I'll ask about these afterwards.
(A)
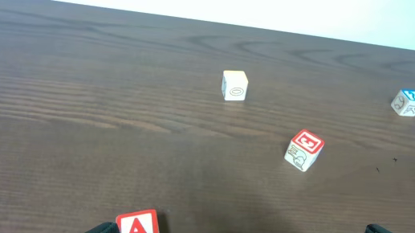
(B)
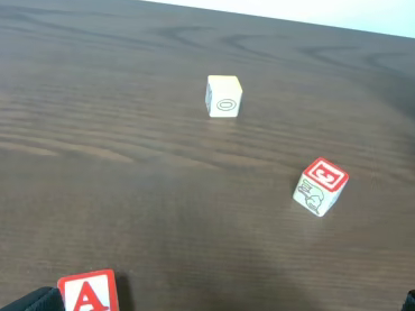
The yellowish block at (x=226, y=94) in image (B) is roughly 3.6 cm across.
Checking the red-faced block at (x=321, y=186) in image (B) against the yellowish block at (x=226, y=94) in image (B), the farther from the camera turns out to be the yellowish block.
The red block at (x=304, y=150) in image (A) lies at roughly 28.3 cm from the camera.
